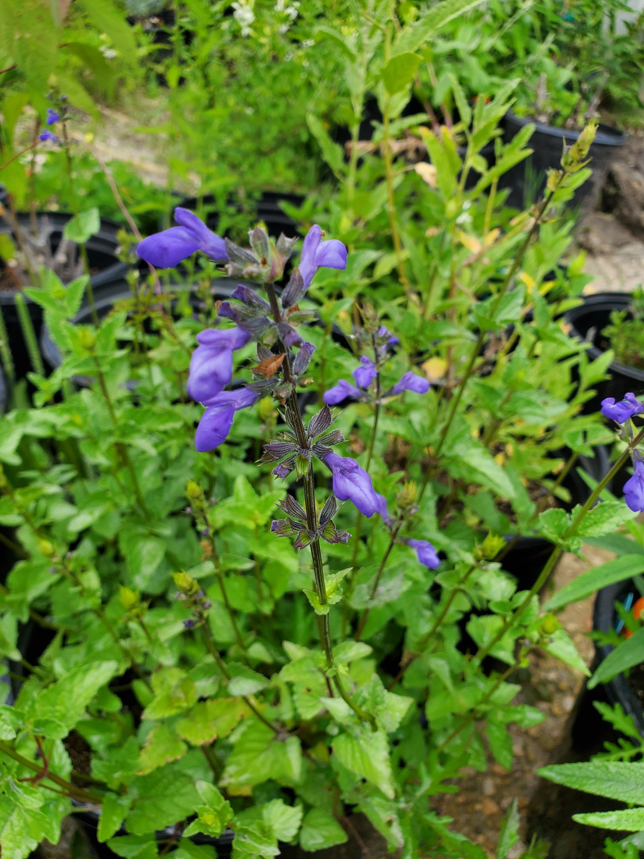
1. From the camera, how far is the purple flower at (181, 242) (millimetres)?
I'd estimate 246 mm.
